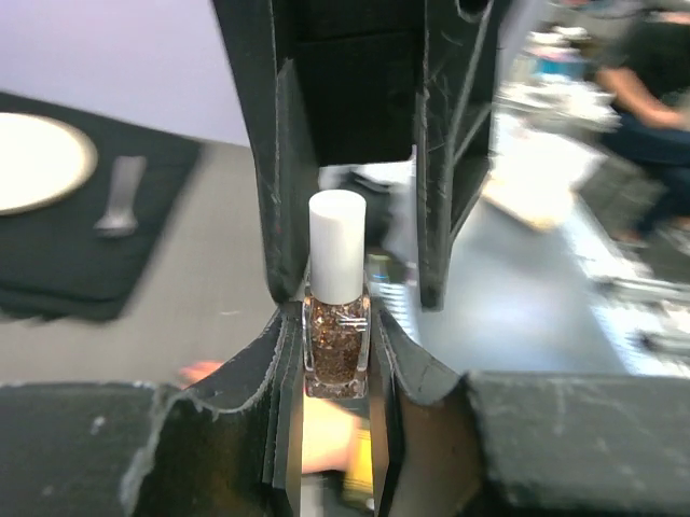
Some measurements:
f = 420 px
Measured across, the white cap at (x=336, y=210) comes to 15 mm.
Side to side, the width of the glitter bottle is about 20 mm.
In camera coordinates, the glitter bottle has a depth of 124 mm.
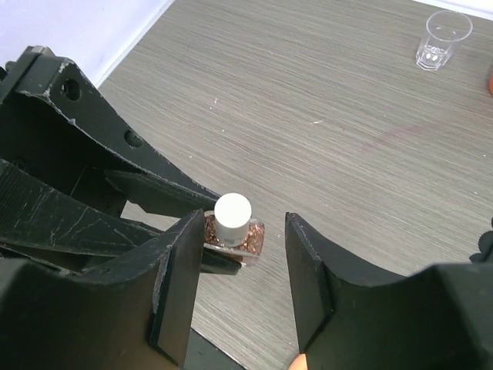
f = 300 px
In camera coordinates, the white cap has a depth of 127 mm.
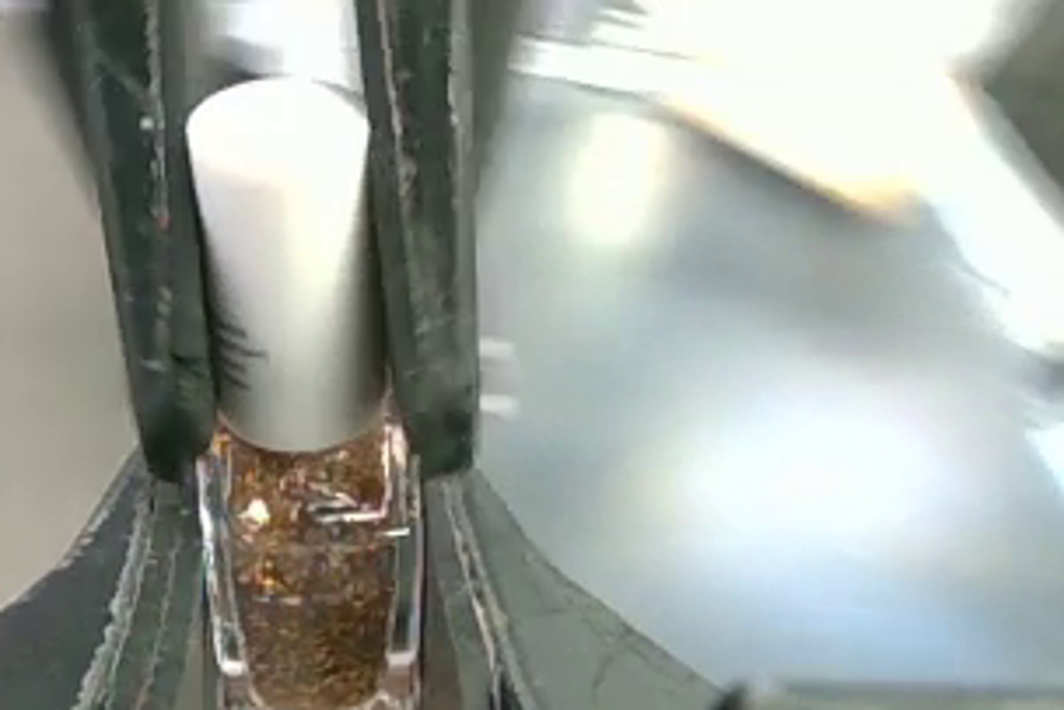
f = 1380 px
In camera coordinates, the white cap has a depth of 108 mm.
